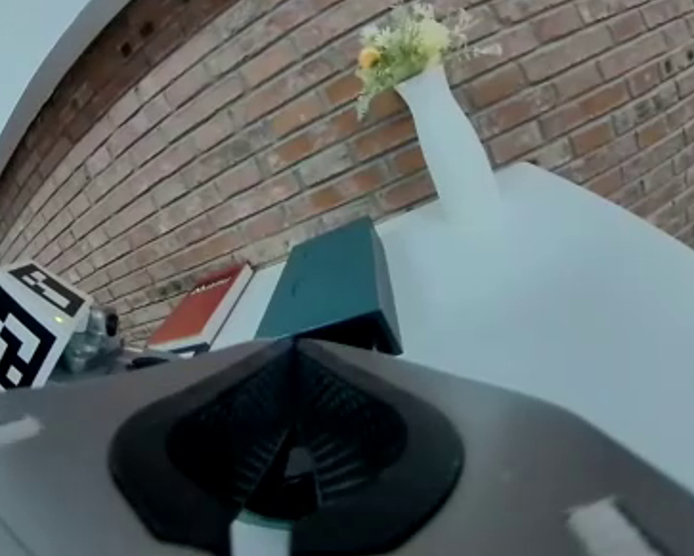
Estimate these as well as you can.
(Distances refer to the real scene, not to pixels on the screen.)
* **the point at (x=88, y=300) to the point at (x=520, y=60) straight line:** 0.723 metres
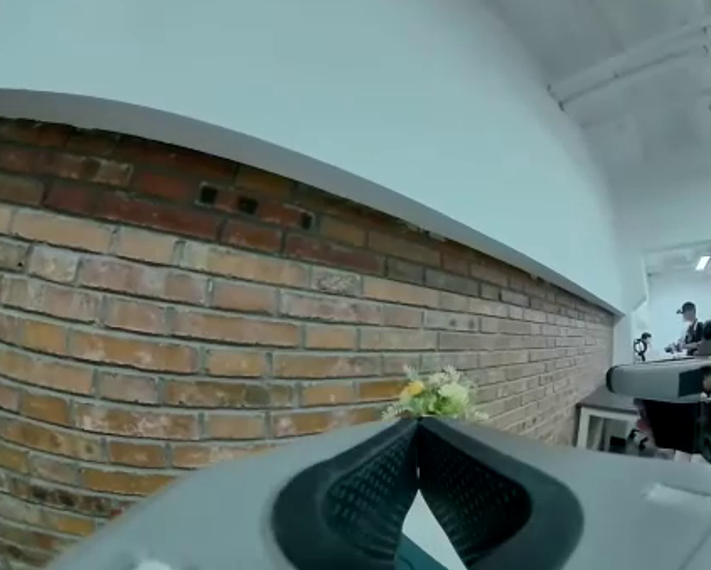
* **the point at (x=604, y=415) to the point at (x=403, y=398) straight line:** 1.508 metres
